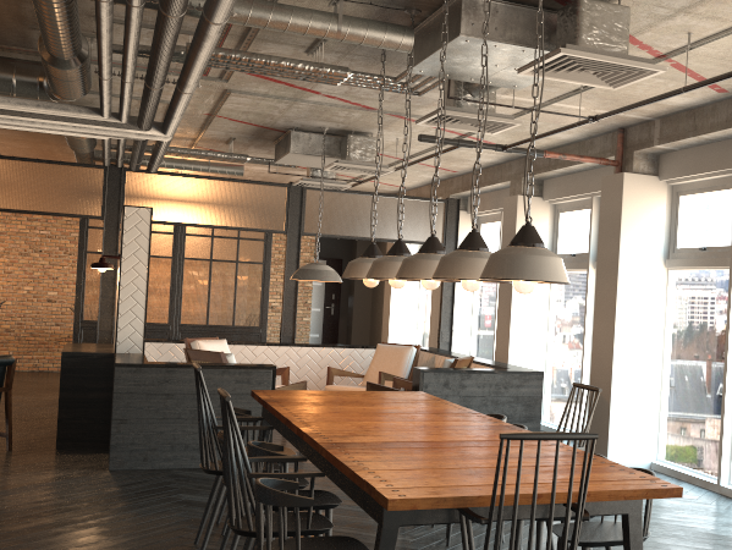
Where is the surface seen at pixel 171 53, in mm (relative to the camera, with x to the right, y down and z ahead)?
(-1003, -1202, 6043)

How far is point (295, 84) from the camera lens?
8.63 metres

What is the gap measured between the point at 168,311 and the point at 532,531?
10752mm

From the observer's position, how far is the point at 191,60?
617 cm

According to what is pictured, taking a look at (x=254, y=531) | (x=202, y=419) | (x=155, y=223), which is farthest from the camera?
(x=155, y=223)

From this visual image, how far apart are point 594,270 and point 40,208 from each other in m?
6.15

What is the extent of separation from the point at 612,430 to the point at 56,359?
35.0 feet

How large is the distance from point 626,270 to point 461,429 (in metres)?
4.02

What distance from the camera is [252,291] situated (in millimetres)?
14039

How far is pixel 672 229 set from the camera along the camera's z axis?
29.4 feet

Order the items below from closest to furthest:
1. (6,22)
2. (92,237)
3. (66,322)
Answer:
(6,22) < (92,237) < (66,322)

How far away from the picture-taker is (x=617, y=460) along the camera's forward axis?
8828mm

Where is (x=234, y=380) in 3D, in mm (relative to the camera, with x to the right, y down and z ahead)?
(-1002, 856, 8737)

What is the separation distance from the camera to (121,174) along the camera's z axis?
41.6 ft

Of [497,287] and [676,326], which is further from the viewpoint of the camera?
[497,287]

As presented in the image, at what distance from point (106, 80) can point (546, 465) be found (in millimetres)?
4182

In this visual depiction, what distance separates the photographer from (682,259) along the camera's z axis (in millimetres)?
8680

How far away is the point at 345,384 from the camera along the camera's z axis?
1244 centimetres

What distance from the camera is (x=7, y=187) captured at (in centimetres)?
1246

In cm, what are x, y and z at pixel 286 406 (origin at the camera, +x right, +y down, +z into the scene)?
(-43, 76, 622)

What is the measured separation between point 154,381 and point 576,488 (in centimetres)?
543

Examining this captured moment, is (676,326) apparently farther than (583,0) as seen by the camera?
Yes

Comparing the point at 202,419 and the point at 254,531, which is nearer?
the point at 254,531
